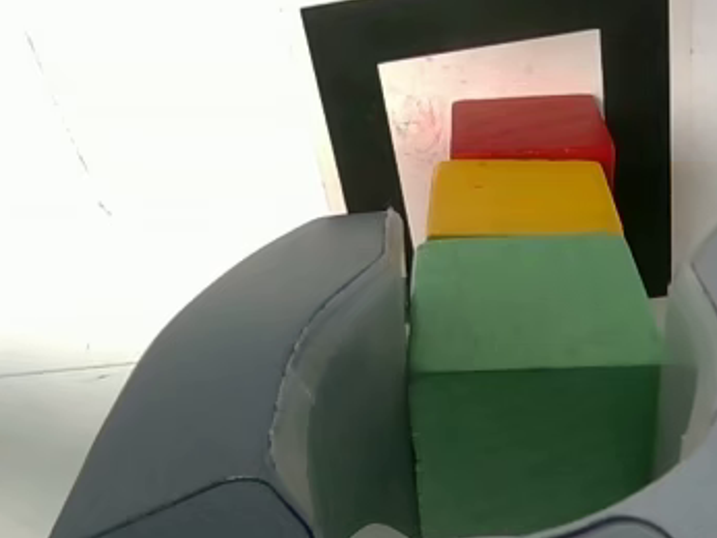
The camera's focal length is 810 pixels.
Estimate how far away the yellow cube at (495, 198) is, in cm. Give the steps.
Physical size ~ 3.8 cm
Edge pixels: (432, 198), (612, 198)
Size in the image = 612 - 432 = 180 px
Depth = focal length * physical size / size in the image = 810 * 3.8 / 180 = 17.1 cm
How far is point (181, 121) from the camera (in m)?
0.239
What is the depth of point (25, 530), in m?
0.342
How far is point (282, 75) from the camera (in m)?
0.230
